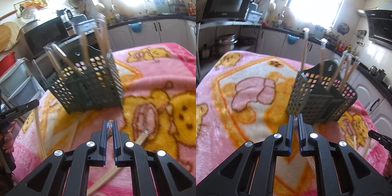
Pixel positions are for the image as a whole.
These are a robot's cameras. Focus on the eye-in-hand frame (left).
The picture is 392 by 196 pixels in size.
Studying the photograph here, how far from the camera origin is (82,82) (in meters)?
0.216

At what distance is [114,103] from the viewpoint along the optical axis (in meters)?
0.244

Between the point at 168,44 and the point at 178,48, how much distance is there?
4.37 inches

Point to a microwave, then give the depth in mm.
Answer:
[43,36], 710 mm

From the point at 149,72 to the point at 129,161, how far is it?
0.308m

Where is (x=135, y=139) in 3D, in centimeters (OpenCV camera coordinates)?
(6.6, 7.5, 16.7)

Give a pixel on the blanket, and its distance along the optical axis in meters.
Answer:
[194, 92], 0.163 meters

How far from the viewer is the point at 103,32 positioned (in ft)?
0.644

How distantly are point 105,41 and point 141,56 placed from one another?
28.1 cm

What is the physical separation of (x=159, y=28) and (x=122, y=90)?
1328 millimetres

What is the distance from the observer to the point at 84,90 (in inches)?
9.24

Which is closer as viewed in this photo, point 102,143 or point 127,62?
point 102,143

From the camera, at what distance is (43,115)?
38.1 cm

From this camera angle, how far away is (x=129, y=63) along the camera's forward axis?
15.79 inches

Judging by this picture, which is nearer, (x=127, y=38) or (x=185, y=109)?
(x=185, y=109)

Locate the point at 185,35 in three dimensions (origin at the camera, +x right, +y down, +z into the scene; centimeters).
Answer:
(108.5, -82.7, 77.3)

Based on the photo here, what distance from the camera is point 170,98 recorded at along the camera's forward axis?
19.1 centimetres

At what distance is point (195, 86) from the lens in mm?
165

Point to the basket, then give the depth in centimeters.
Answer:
[86, 87], 22.4 centimeters

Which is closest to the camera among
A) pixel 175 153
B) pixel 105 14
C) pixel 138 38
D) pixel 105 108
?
pixel 175 153
